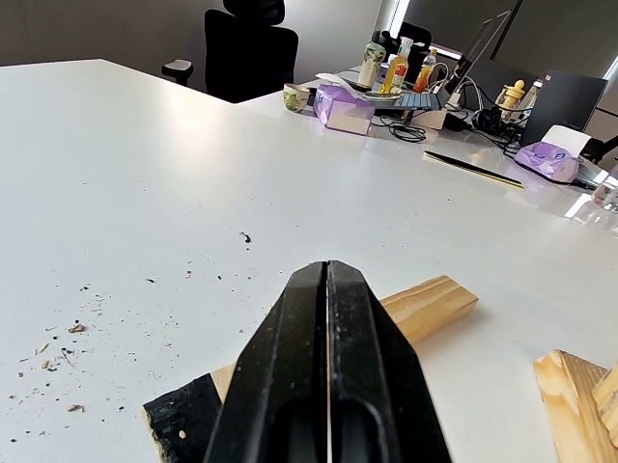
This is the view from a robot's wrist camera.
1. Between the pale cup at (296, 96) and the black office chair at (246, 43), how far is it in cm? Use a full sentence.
Between the black office chair at (246, 43) and the pale cup at (296, 96), the distance is 116.0 centimeters.
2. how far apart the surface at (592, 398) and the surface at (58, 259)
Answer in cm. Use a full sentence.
As the crow flies, the surface at (592, 398) to the surface at (58, 259) is 34.9 centimeters.
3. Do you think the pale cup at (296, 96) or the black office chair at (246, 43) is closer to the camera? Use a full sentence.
Looking at the pale cup at (296, 96) and the black office chair at (246, 43), what sits nearer the lens is the pale cup.
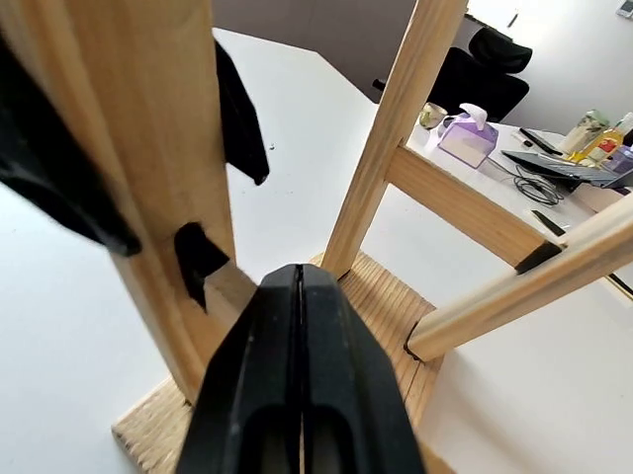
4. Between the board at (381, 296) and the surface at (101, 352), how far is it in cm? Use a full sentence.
Between the surface at (101, 352) and the board at (381, 296), the distance is 20.9 centimeters.
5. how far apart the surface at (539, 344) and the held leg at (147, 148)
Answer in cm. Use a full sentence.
As the crow flies, the surface at (539, 344) to the held leg at (147, 148) is 38.3 centimeters.
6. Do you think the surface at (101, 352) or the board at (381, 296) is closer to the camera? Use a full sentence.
Looking at the surface at (101, 352) and the board at (381, 296), what sits nearer the lens is the surface at (101, 352).
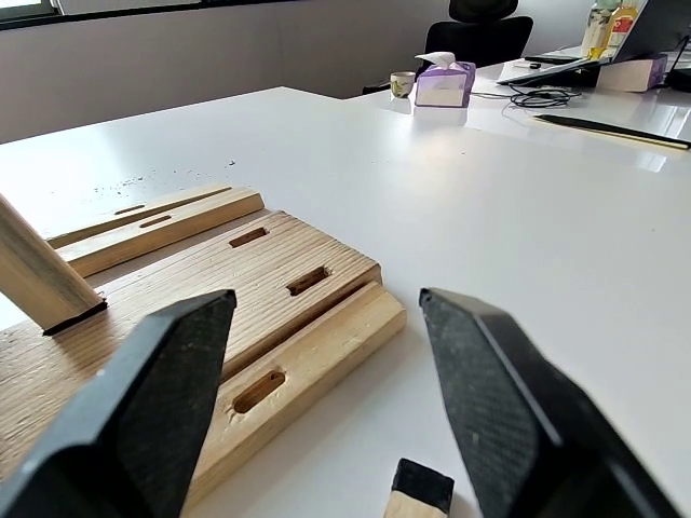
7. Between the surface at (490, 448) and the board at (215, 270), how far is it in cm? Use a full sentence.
Between the board at (215, 270) and the surface at (490, 448), the distance is 21.1 centimeters.
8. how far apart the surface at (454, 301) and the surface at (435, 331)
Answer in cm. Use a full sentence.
As the crow flies, the surface at (454, 301) to the surface at (435, 331) is 1.3 centimeters.
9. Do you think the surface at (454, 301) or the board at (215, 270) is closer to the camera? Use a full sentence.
Looking at the surface at (454, 301) and the board at (215, 270), what sits nearer the lens is the surface at (454, 301).
